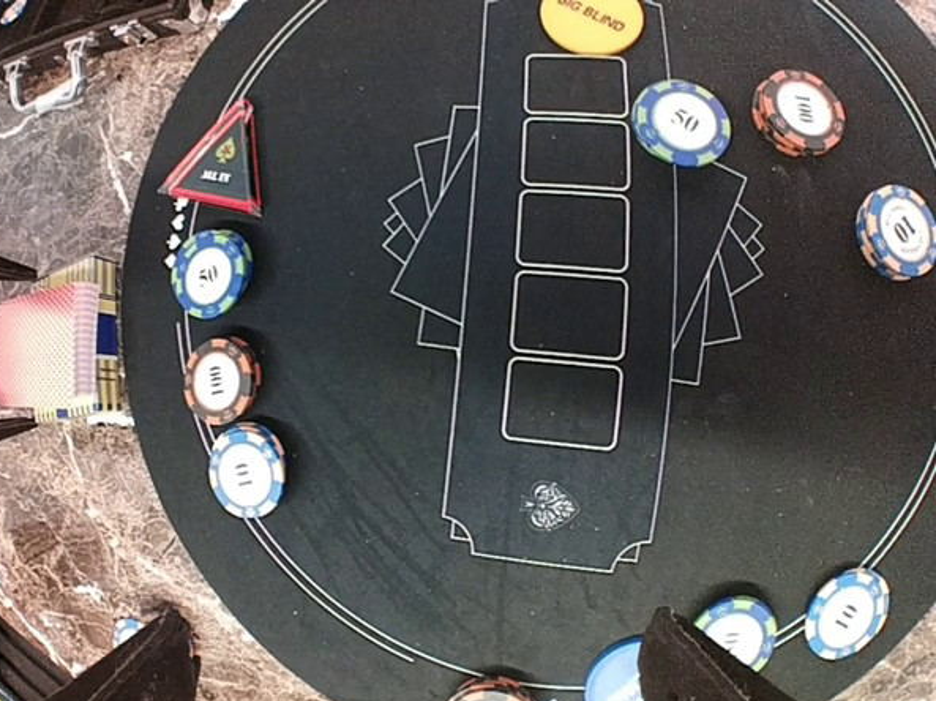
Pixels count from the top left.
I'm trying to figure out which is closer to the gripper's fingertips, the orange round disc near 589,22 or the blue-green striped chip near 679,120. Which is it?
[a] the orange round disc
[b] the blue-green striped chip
b
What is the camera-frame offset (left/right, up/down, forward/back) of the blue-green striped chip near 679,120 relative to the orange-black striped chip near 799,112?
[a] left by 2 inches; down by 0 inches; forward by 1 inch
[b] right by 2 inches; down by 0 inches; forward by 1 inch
a
